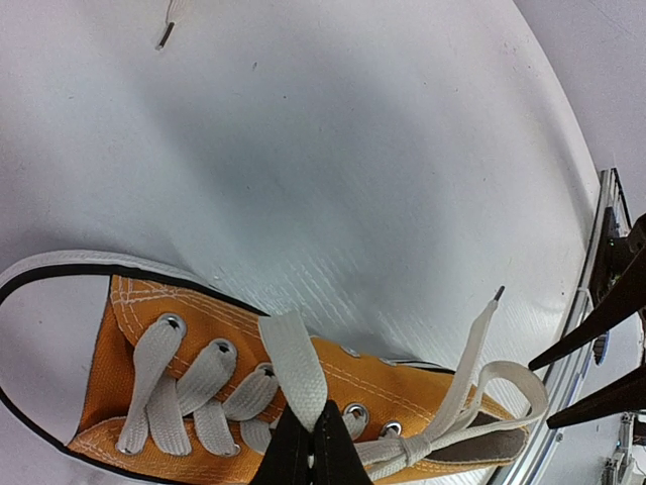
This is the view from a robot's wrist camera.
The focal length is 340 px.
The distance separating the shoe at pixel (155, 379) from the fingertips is 1.9in.
